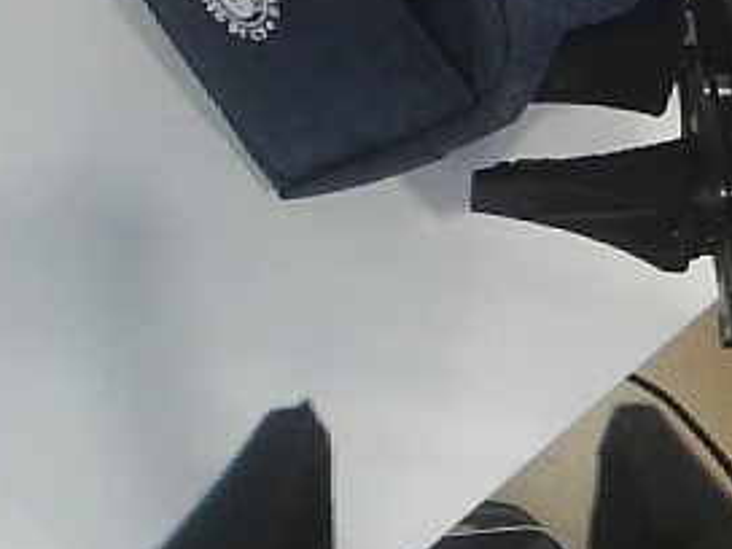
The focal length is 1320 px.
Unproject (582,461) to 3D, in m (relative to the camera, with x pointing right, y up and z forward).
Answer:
(0.208, -0.178, 1.279)

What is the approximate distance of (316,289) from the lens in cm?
45.6

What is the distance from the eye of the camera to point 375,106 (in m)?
0.363

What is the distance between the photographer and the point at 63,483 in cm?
42.1

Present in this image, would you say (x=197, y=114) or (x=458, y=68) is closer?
(x=458, y=68)

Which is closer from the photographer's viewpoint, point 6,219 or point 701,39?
point 701,39

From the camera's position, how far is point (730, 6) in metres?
0.324

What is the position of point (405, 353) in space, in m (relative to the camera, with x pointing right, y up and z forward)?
(0.014, -0.028, 0.466)

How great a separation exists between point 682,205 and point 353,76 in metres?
0.096

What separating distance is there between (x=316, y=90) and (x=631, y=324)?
0.186m

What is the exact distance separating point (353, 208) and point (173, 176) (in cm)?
6.4

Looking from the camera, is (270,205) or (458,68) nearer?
(458,68)

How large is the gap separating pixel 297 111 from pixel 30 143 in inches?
3.67

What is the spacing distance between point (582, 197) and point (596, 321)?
0.171 metres

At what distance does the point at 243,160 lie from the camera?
0.451 meters

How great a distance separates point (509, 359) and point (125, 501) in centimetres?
14.4

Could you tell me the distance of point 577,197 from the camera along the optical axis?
0.333 m

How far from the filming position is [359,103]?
36.6 centimetres

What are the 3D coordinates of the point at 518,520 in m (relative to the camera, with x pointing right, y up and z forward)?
(0.141, -0.225, 1.238)

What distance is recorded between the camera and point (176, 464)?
17.09 inches

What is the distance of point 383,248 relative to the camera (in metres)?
0.467
